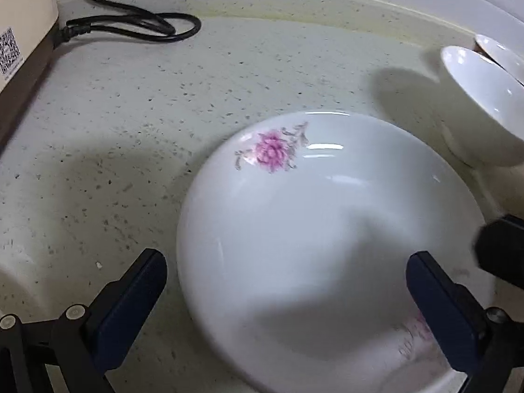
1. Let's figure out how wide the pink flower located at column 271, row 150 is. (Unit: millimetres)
18 millimetres.
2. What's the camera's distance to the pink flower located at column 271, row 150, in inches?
5.8 inches.
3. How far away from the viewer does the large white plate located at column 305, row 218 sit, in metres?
0.144 metres.
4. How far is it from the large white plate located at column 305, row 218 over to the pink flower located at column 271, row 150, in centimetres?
3.8 centimetres.
